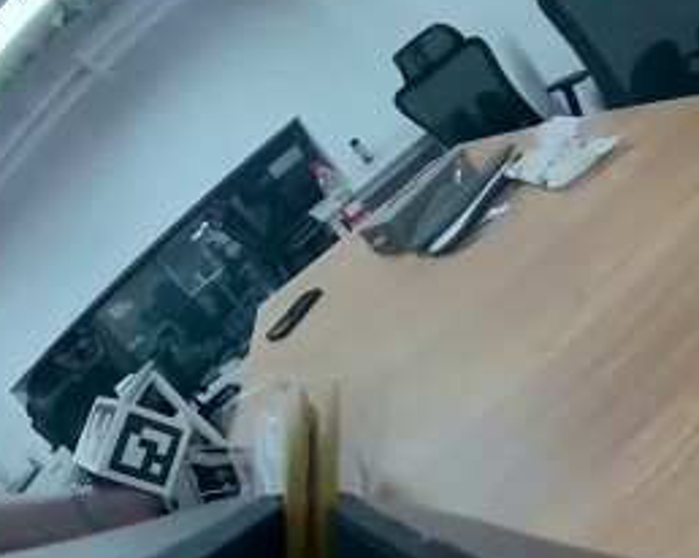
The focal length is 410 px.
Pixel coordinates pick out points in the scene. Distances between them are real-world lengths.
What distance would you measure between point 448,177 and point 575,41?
19.08 inches

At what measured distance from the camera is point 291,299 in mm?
1037

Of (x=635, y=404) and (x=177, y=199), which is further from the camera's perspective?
(x=177, y=199)

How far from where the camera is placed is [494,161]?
0.69m

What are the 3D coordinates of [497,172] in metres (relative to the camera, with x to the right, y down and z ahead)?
(0.247, -0.179, 0.665)

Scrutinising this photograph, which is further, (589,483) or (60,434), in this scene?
(60,434)

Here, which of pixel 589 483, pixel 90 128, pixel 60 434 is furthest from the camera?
pixel 90 128

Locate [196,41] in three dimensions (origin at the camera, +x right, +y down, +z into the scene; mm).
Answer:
(-1111, -1799, 2721)

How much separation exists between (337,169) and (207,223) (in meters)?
1.10

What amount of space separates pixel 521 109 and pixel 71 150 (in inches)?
121.03

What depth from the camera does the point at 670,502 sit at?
0.16 meters

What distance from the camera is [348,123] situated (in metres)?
3.04

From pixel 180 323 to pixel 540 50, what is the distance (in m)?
3.09

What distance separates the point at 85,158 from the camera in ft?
8.97

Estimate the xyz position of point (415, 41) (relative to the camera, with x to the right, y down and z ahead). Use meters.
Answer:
(0.317, -1.084, 1.746)

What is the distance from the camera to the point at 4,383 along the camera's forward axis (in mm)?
2927

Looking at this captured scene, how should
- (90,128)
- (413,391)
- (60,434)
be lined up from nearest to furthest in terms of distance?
1. (413,391)
2. (60,434)
3. (90,128)

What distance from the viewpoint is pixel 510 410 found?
0.938 ft

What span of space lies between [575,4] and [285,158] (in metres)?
2.54

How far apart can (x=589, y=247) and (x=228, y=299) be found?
3119 mm

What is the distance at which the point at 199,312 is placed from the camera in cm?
321.8

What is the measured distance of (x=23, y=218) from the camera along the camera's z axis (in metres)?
2.72
